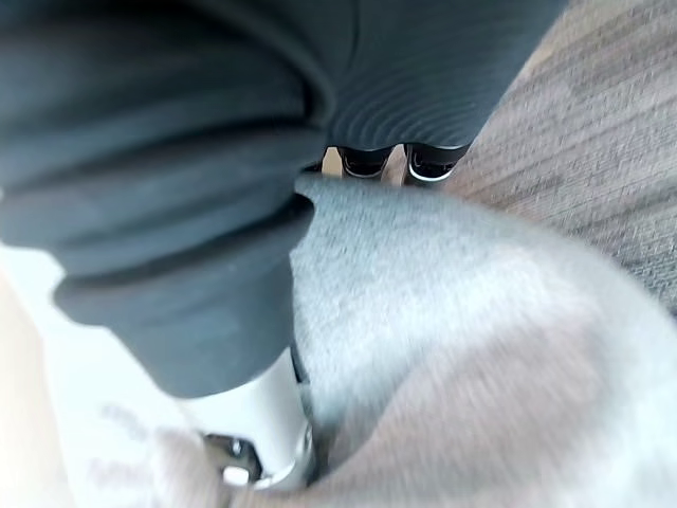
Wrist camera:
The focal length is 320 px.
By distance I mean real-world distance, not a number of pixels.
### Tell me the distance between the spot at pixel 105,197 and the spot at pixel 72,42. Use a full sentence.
The distance separating the spot at pixel 105,197 and the spot at pixel 72,42 is roughly 1.5 cm.

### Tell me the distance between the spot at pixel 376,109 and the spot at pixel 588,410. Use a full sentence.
The distance separating the spot at pixel 376,109 and the spot at pixel 588,410 is roughly 7.1 cm.

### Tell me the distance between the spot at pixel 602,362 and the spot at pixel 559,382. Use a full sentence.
The distance separating the spot at pixel 602,362 and the spot at pixel 559,382 is roughly 1.0 cm.

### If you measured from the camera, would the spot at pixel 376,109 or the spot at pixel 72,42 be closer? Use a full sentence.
From the camera's viewpoint, the closer of the spot at pixel 376,109 and the spot at pixel 72,42 is the spot at pixel 72,42.

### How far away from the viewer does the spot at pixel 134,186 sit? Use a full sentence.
From where the picture was taken, the spot at pixel 134,186 is about 3.6 cm away.

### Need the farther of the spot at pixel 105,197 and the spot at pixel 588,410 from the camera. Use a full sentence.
Checking the spot at pixel 105,197 against the spot at pixel 588,410, the farther from the camera turns out to be the spot at pixel 588,410.

